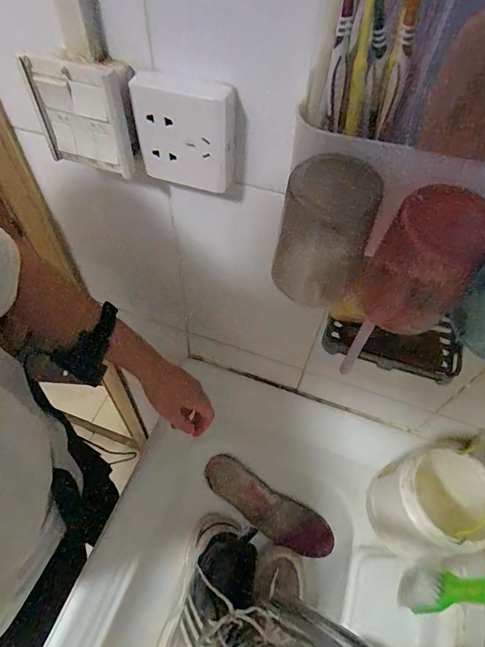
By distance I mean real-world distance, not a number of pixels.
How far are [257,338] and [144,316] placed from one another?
186 mm

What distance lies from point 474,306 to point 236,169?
239 millimetres

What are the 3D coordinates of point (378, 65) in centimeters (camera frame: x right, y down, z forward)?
(7.8, -14.8, 23.2)

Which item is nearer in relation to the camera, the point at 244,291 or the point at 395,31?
the point at 395,31

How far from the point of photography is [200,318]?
0.596m

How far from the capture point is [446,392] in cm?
53.3

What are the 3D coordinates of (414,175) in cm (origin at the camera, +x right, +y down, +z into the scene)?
(10.5, -9.0, 24.6)

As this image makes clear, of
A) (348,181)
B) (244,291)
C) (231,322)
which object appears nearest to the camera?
(348,181)

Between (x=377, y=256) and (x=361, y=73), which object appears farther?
(x=377, y=256)

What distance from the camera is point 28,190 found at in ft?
1.585

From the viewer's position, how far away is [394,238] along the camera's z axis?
0.296 meters

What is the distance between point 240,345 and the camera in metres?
0.616

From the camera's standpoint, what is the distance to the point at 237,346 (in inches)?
24.38

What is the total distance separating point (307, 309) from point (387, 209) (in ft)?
0.785

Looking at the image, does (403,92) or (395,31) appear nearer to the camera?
(395,31)

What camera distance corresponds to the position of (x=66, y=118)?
350mm

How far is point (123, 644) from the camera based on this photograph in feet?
1.874

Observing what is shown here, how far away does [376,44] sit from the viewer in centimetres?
22.3

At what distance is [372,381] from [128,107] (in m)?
0.466

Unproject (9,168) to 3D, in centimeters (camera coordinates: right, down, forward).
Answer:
(-27.5, -18.2, 46.3)

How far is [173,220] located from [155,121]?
133 mm

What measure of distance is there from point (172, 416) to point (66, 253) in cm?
27.4

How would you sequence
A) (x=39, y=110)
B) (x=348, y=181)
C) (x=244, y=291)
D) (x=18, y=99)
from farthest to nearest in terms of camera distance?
(x=244, y=291) > (x=18, y=99) > (x=39, y=110) > (x=348, y=181)
